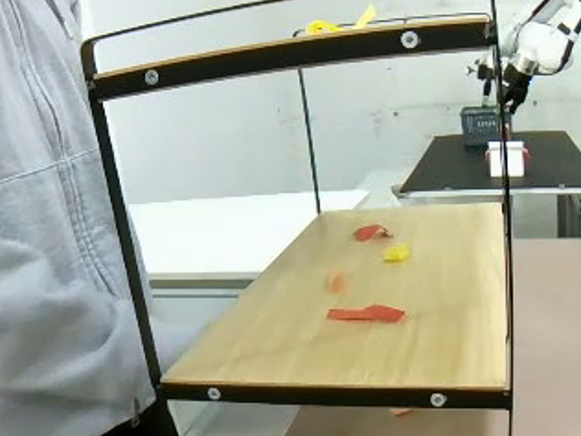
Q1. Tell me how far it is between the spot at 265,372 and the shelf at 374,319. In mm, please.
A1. 91 mm

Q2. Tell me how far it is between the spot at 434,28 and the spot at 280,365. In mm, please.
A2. 206 mm

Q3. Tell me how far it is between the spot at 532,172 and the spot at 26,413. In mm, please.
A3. 1816 mm

